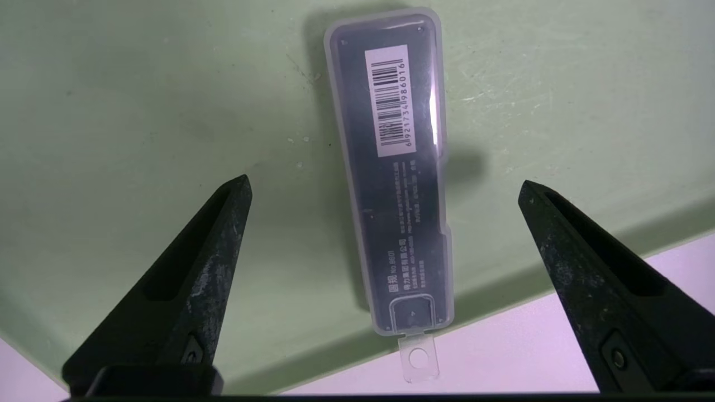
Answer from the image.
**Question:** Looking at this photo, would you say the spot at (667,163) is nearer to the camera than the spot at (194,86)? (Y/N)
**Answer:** N

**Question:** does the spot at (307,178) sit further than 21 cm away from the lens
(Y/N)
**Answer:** N

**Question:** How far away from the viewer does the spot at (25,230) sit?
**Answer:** 14.3 cm

